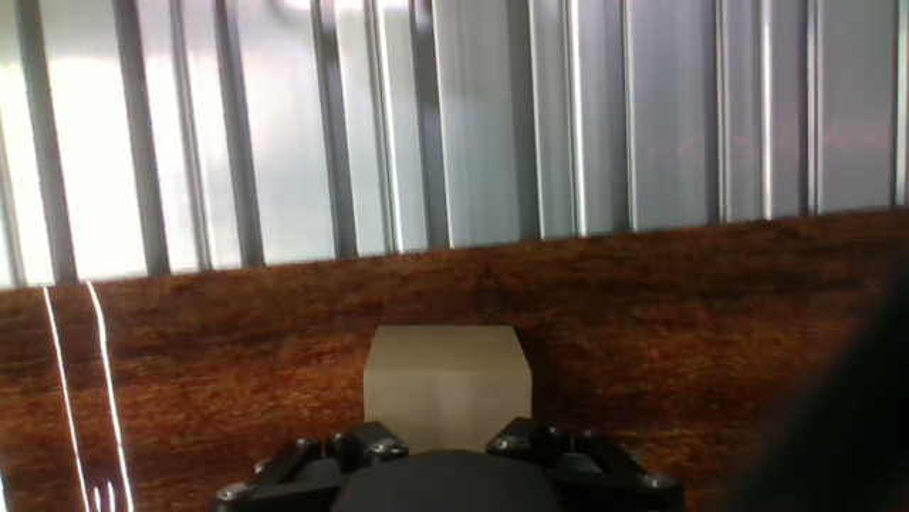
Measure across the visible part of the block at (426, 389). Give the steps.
Physical size ~ 4.9 cm
Opposite edges: (364, 389), (530, 389)
Size in the image = 530 - 364 = 166 px
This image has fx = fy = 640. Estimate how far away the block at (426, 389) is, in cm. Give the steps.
Depth = focal length * physical size / size in the image = 640 * 4.9 / 166 = 18.9 cm
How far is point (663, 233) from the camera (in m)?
0.276
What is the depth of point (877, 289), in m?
0.281
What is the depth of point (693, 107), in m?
0.272
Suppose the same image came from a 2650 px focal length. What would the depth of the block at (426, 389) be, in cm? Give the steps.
Depth = focal length * physical size / size in the image = 2650 * 4.9 / 166 = 78.2 cm
